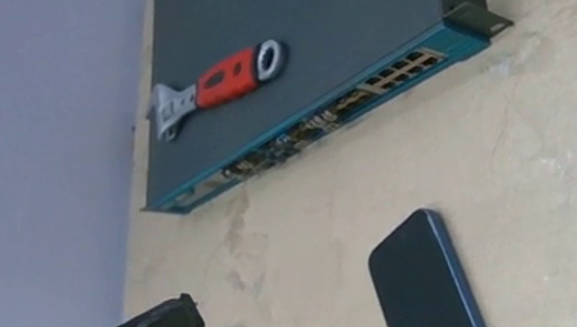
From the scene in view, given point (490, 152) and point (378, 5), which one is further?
point (378, 5)

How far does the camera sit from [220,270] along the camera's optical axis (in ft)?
2.179

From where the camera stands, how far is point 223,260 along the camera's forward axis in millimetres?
664

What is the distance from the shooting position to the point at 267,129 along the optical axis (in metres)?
0.537

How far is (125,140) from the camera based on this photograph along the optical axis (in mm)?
950

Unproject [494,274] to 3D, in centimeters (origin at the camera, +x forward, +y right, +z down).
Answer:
(37.7, 12.1, 6.5)

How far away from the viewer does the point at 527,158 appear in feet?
1.206

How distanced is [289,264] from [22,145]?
464 mm

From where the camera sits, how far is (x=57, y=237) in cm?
87.5

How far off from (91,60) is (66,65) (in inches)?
1.28

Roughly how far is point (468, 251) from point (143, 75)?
0.655 m

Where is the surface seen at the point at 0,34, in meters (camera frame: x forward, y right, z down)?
(0.896, -0.353, -0.162)

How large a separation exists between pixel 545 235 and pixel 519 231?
0.018 meters

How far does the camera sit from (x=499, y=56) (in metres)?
0.397

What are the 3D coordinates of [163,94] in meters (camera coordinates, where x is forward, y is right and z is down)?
(0.701, -0.122, -0.070)

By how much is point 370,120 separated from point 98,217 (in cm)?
51.9

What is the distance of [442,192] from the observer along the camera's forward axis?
42.2 cm

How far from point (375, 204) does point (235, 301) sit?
21.1 centimetres

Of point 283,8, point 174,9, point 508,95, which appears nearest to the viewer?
point 508,95

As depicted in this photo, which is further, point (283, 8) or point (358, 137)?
point (283, 8)

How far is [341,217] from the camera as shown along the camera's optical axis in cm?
51.3

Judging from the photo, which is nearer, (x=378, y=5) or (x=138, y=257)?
(x=378, y=5)

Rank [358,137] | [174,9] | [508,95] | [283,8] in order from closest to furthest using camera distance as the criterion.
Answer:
[508,95] < [358,137] < [283,8] < [174,9]
